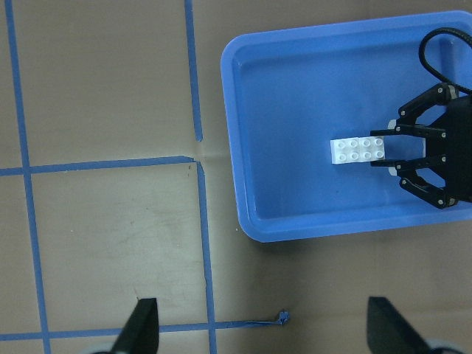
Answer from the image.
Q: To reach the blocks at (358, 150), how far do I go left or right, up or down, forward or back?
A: 14.2 cm to the right / 6.2 cm up / 29.6 cm forward
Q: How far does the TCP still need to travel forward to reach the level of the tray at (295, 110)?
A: approx. 31.8 cm
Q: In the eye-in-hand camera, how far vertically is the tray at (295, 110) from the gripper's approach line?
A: 11.4 cm up
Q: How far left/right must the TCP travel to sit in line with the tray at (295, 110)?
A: 6.3 cm to the right
